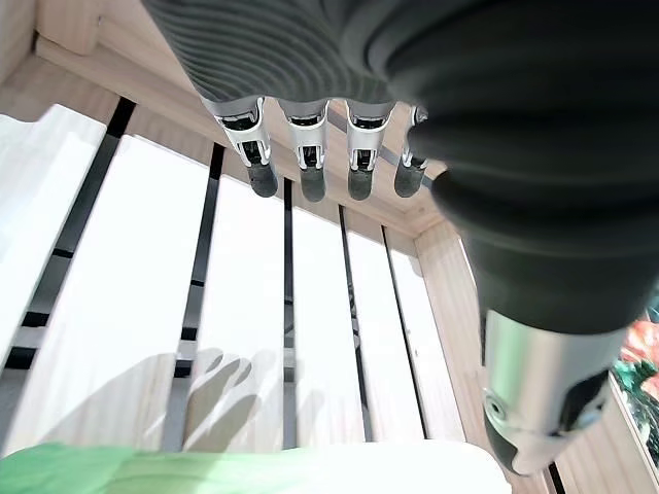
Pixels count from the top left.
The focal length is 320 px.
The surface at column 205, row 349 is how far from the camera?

~9.0in

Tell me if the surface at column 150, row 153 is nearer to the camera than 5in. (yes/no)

no

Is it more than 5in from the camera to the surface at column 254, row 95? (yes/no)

no

